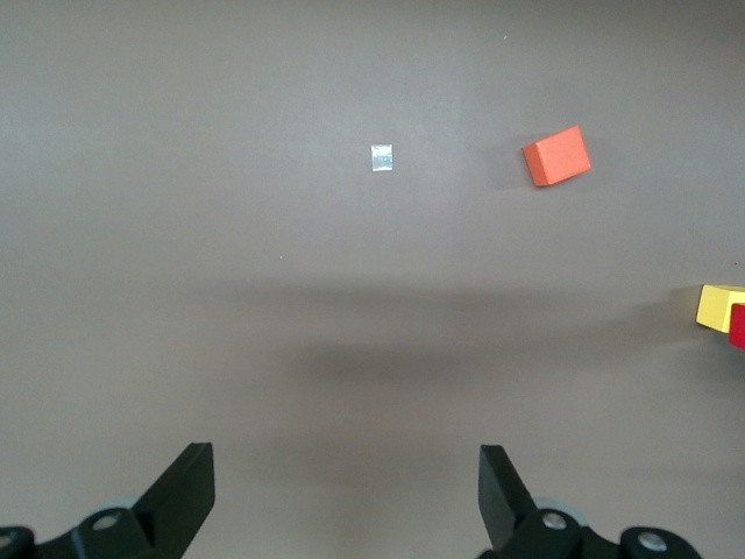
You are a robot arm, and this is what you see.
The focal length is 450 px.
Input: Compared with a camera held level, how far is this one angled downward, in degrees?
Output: 80°.
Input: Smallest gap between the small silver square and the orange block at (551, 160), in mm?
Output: 149 mm.
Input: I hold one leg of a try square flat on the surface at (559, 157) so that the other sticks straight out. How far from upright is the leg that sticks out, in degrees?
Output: 2°.
